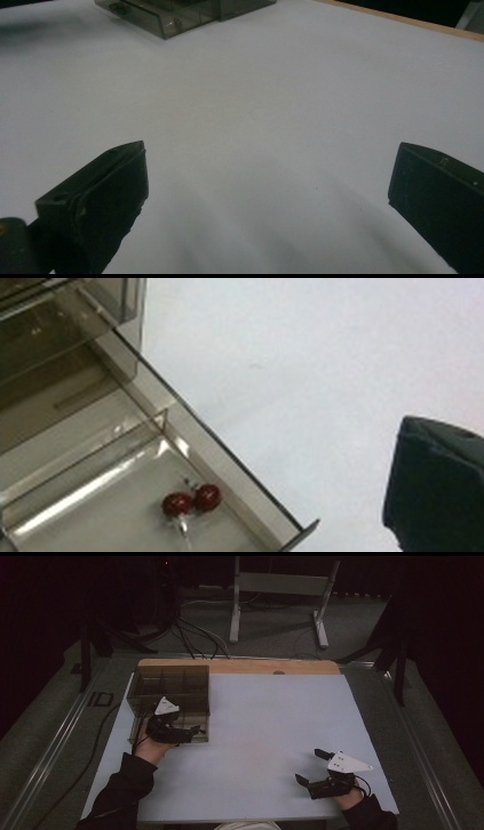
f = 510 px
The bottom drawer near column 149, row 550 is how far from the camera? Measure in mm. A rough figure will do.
175
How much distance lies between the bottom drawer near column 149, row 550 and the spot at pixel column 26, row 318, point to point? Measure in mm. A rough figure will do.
89
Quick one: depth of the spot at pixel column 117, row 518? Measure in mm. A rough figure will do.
178
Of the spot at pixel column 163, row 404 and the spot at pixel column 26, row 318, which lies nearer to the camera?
spot at pixel column 26, row 318
